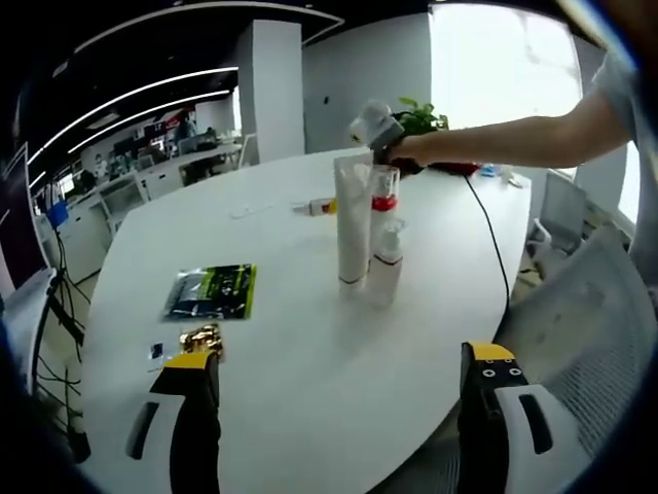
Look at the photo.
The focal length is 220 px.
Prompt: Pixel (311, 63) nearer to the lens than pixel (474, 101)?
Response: No.

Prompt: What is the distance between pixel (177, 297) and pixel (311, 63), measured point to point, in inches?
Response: 162 inches.

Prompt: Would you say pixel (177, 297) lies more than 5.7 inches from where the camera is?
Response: Yes.

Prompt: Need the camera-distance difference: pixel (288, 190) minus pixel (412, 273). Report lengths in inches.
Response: 13 inches.

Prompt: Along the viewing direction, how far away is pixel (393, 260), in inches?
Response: 9 inches.

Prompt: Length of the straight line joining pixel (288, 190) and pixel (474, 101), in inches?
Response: 90 inches.

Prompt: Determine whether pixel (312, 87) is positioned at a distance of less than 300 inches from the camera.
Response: Yes.

